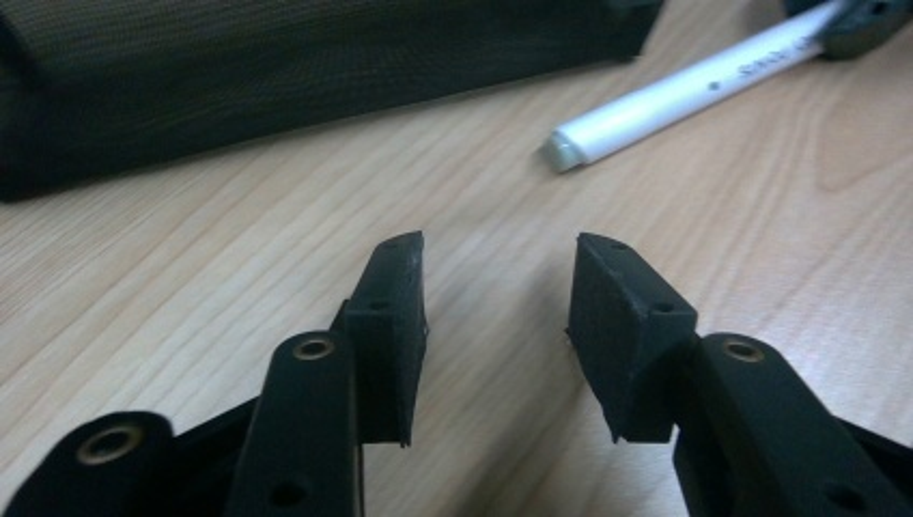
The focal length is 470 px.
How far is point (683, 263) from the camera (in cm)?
11.5
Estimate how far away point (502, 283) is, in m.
0.115
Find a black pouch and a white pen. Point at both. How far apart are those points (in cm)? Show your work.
Black pouch: at (261, 82), depth ~ 12.9 cm
White pen: at (631, 117), depth ~ 12.4 cm
Gap in the image plane ~ 10.1 cm
Depth gap = 12.9 - 12.4 = 0.5 cm
Total distance = sqrt(gap in the image plane**2 + depth gap**2) = sqrt(10.1**2 + 0.5**2) = 10.1 cm
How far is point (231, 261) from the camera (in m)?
0.121
